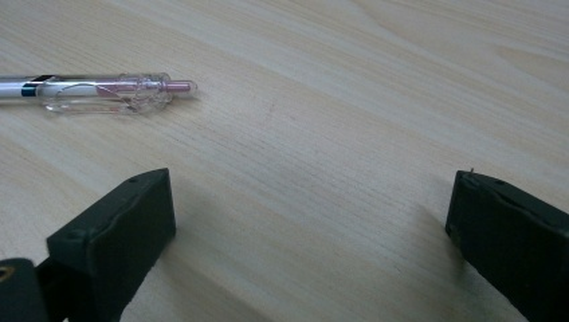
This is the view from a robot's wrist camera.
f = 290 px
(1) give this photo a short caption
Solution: clear pen near an open gripper
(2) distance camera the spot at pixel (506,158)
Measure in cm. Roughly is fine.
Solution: 11 cm
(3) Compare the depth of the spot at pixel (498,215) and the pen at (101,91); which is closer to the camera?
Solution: the spot at pixel (498,215)
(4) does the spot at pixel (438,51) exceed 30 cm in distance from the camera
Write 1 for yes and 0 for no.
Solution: 0
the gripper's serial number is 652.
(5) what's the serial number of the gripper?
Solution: the gripper's serial number is 652.
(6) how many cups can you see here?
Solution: there are no cups in view.
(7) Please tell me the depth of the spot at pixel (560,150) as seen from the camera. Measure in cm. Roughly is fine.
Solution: 11 cm
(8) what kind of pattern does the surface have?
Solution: pale wood grain with fine streaks
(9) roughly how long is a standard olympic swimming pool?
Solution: 50 metres
